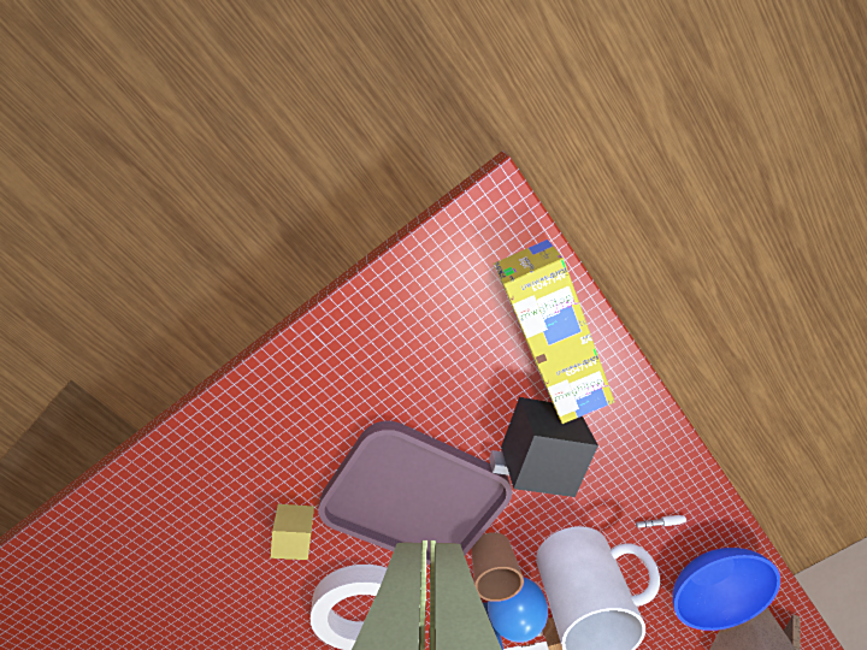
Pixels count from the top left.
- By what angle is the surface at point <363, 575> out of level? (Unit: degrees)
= 89
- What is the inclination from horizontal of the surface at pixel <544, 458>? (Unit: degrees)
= 0
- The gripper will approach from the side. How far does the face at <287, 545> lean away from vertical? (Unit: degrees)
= 90
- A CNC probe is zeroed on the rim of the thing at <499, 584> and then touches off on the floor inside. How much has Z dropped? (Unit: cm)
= 5
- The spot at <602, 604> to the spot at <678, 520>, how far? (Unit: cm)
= 15
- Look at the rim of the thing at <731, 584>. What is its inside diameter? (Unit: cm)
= 12
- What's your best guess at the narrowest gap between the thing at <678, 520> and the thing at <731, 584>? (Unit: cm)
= 5
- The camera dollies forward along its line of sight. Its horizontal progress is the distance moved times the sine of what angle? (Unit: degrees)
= 27
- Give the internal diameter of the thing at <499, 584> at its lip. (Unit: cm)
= 5
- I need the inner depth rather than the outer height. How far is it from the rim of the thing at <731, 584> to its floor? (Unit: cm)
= 3
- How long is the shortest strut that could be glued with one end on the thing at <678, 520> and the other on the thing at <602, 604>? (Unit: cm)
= 2
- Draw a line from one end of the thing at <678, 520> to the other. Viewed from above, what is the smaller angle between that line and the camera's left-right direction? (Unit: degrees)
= 5
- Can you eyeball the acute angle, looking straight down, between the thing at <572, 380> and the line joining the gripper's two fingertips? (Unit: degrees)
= 65
